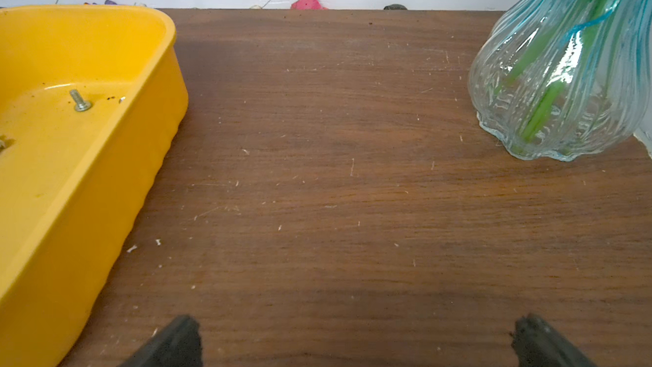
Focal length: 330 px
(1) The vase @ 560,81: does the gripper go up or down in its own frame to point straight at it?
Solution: up
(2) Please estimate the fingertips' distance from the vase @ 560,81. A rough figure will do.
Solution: about 20 cm
